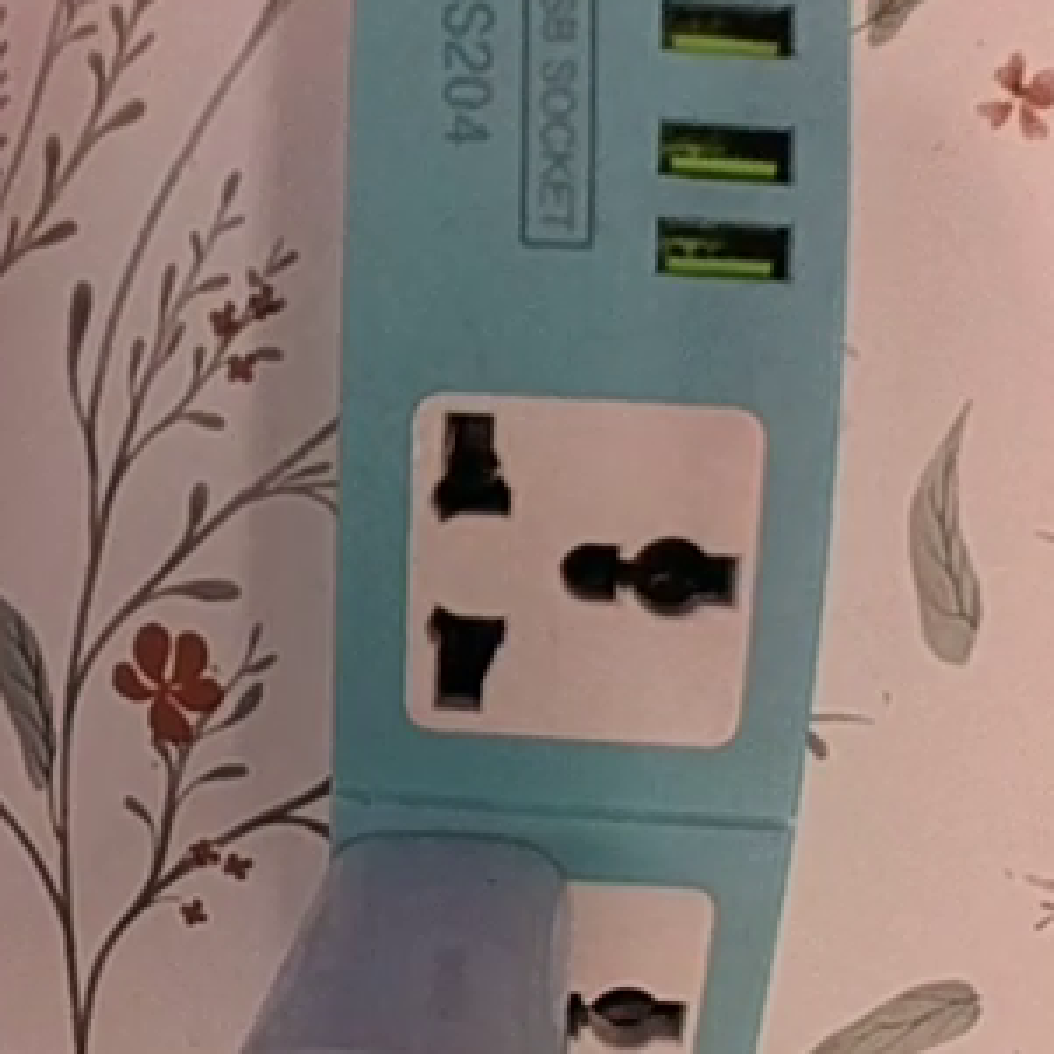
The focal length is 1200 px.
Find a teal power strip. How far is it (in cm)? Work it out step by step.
Pixel: (597, 211)
Opposite edges: (344, 491), (827, 507)
Span in pixels = √((827 - 344)² + (507 - 491)²) = 483 px
Real span ≈ 4.7 cm
Depth = focal length × real span / span in pixels = 1200 × 4.7 / 483 = 11.7 cm
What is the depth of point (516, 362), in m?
0.112
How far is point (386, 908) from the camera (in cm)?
10.5
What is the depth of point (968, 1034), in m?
0.148
